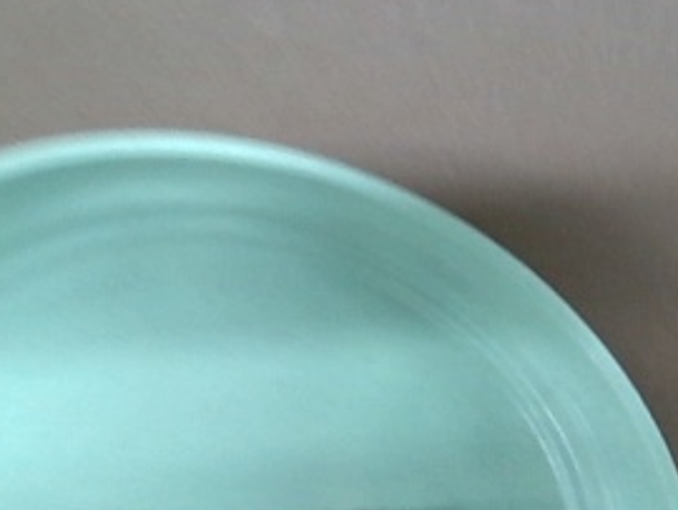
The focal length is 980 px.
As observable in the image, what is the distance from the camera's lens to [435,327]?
18.6 cm

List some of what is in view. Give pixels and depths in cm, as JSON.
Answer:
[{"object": "plate", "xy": [131, 267], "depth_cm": 19.1}]

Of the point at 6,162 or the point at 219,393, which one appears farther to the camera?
the point at 219,393

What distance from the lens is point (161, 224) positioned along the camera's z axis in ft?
0.610

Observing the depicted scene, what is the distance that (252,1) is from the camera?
18.6 centimetres

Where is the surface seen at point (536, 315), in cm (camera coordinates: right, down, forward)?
(3.5, 1.1, 17.3)

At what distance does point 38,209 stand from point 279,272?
0.045 meters

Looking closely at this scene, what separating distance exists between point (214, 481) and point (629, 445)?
0.084 m

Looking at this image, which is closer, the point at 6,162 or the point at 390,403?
the point at 6,162

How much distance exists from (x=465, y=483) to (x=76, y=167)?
96mm

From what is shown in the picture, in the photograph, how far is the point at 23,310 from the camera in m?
0.193

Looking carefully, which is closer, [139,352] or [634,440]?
[634,440]

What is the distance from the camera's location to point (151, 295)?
0.192m

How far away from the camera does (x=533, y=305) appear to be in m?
0.172

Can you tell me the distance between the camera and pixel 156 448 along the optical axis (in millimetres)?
199

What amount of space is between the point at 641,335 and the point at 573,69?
54mm

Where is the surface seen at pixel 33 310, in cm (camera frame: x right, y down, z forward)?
(-5.9, 1.1, 19.4)

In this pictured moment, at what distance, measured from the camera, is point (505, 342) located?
181 millimetres
